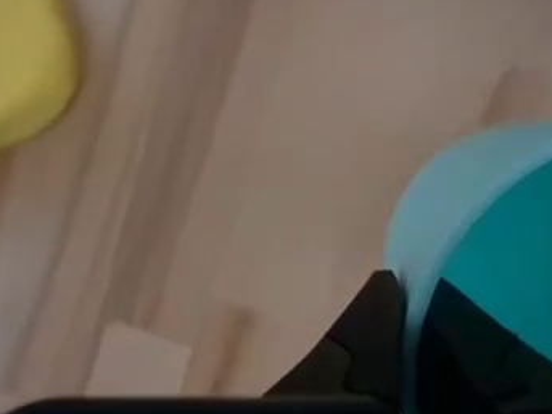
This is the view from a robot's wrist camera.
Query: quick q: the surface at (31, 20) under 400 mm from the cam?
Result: Yes
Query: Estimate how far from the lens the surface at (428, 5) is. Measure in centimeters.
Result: ~22.3 cm
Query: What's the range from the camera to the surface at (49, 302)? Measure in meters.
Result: ~0.263 m
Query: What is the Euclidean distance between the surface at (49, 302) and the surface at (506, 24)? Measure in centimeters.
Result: ~24.5 cm
